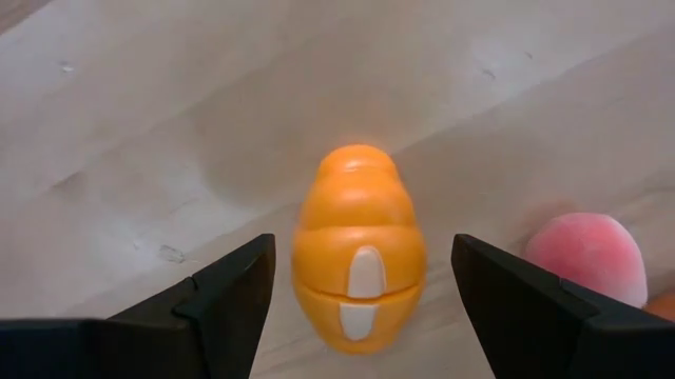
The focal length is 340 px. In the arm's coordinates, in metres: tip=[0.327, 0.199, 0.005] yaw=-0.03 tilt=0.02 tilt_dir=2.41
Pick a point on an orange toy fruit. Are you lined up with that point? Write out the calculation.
Orange toy fruit: pixel (360, 257)
Spot straight below the gripper: (371, 252)
Error right in the picture ≈ -0.004 m
Error up in the picture ≈ 0.007 m
Picture right, in the arm's axes = (cos(yaw), sin(yaw)) = (cos(-0.03), sin(-0.03)) = (1.000, -0.030)
Picture up, in the arm's axes = (-sin(yaw), cos(yaw)) = (0.030, 1.000)
Move = error right × picture right + error up × picture up = -0.004 × (1.000, -0.030) + 0.007 × (0.030, 1.000) = (-0.004, 0.007) m
Target = tip + move = (0.327, 0.199) + (-0.004, 0.007) = (0.323, 0.206) m
Length of the move = √((-0.004)² + 0.007²) = 0.008 m
Lined up (within 0.02 m)? 0.008 < 0.02, so yes
